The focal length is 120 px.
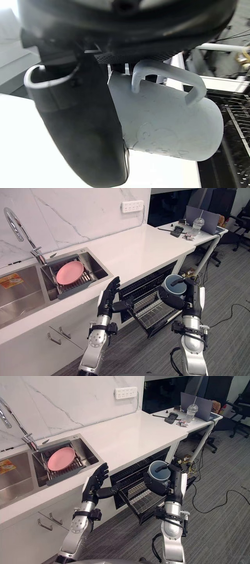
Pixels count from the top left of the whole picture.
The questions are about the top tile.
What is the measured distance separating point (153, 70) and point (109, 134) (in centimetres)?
4.5

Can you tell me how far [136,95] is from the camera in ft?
0.290

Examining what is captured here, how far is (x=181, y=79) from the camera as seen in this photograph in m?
0.075

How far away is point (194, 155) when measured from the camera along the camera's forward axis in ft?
0.303

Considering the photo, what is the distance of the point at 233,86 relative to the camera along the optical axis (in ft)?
1.933

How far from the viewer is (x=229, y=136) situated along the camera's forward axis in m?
0.436

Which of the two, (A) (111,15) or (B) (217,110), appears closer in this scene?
(A) (111,15)

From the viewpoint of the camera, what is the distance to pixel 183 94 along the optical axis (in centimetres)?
9.4

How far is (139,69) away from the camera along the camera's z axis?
2.86 inches

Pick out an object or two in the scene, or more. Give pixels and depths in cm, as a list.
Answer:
- pale grey cup (167, 125): 8.6 cm
- dishwasher rack (234, 121): 47.4 cm

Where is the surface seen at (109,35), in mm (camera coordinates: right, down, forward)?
(-7, -24, 47)

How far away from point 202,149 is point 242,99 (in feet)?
2.046

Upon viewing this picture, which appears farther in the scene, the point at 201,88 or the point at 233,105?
the point at 233,105

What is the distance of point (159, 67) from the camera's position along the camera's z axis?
72 millimetres

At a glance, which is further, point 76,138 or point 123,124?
point 123,124

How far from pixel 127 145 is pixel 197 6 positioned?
0.275ft

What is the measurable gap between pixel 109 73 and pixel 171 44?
0.064 meters

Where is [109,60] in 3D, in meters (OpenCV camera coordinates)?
(-0.012, -0.025, 0.084)
